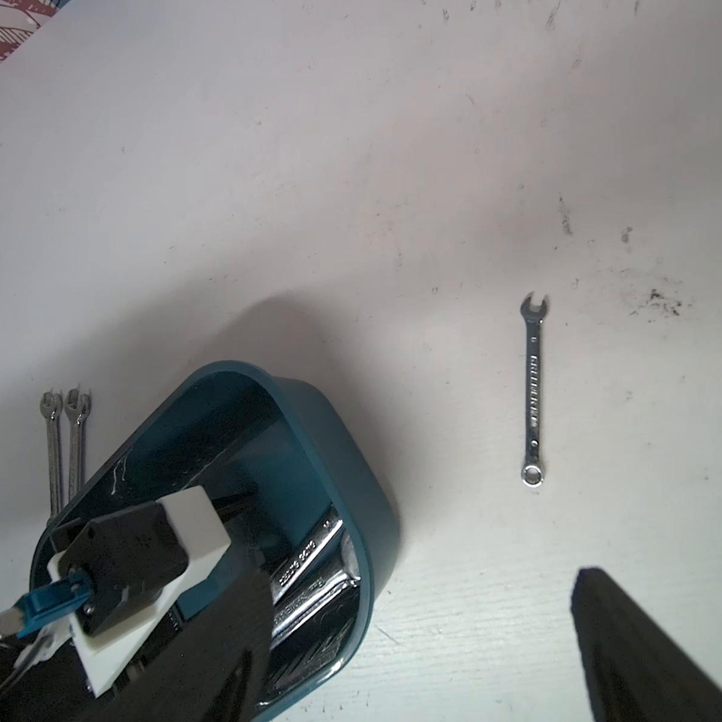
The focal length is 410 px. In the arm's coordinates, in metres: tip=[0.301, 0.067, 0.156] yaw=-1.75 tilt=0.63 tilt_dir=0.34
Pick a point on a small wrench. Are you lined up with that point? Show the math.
Small wrench: at (535, 314)
Going straight down, the gripper lands at: (507, 472)
Error right in the picture: about 0.016 m
Error up in the picture: about 0.083 m
Picture right, in the arm's axes = (cos(yaw), sin(yaw)) = (cos(-1.75), sin(-1.75)) = (-0.178, -0.984)
Picture up, in the arm's axes = (-sin(yaw), cos(yaw)) = (0.984, -0.178)
Move = error right * picture right + error up * picture up = 0.016 * (-0.178, -0.984) + 0.083 * (0.984, -0.178) = (0.079, -0.031) m
New position = tip + move = (0.301, 0.067) + (0.079, -0.031) = (0.380, 0.036) m
Length of the move = sqrt(0.079^2 + (-0.031)^2) = 0.085 m
Lined up (within 0.02 m)? 0.085 >= 0.02, so no
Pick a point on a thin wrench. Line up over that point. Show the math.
Thin wrench: at (77, 404)
Going straight down, the gripper lands at: (507, 472)
Error right in the picture: about -0.375 m
Error up in the picture: about 0.028 m
Picture right, in the arm's axes = (cos(yaw), sin(yaw)) = (cos(-1.75), sin(-1.75)) = (-0.178, -0.984)
Picture up, in the arm's axes = (-sin(yaw), cos(yaw)) = (0.984, -0.178)
Move = error right * picture right + error up * picture up = -0.375 * (-0.178, -0.984) + 0.028 * (0.984, -0.178) = (0.094, 0.364) m
New position = tip + move = (0.301, 0.067) + (0.094, 0.364) = (0.395, 0.431) m
Length of the move = sqrt(0.094^2 + 0.364^2) = 0.376 m
Lined up before the move (within 0.02 m)? 0.376 >= 0.02, so no
